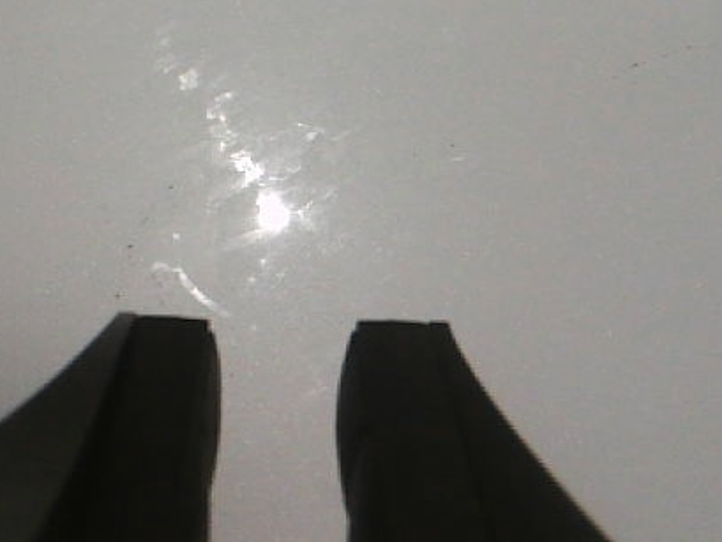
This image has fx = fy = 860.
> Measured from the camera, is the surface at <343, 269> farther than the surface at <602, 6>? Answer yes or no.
No.
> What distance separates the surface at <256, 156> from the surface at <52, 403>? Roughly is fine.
26 centimeters.
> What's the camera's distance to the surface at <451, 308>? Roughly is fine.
32 centimeters.
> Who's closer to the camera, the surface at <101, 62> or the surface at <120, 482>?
The surface at <120, 482>.
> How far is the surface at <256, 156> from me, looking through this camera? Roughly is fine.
34 centimeters.
